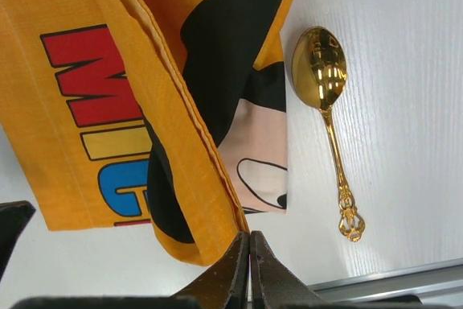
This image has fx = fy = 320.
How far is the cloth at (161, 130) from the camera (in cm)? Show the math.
Actual size ≈ 25.1 cm
Endpoints: (5, 130), (285, 130)
Size in the image = 285 - 5 = 280 px
Depth = focal length × actual size / size in the image = 320 × 25.1 / 280 = 28.7 cm
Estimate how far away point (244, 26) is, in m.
0.227
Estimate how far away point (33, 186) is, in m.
0.304
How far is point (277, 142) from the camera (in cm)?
28.0
